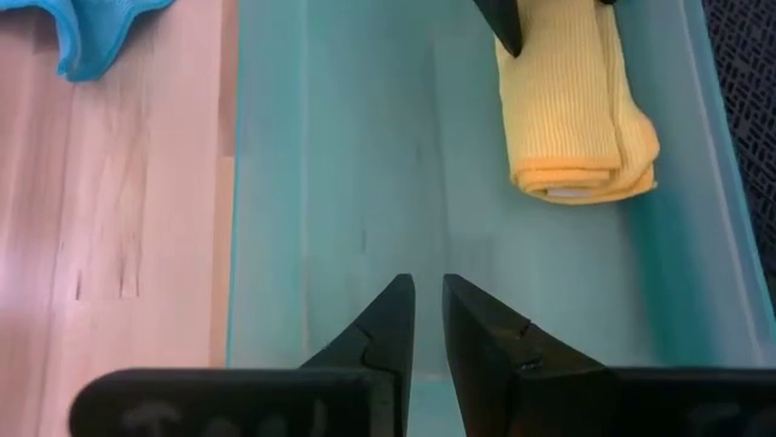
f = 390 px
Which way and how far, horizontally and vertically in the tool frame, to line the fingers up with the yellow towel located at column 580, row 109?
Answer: right: 3.1 inches, up: 1.6 inches
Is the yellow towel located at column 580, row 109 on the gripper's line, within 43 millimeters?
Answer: no
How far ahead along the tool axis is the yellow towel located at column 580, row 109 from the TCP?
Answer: approximately 3.6 inches
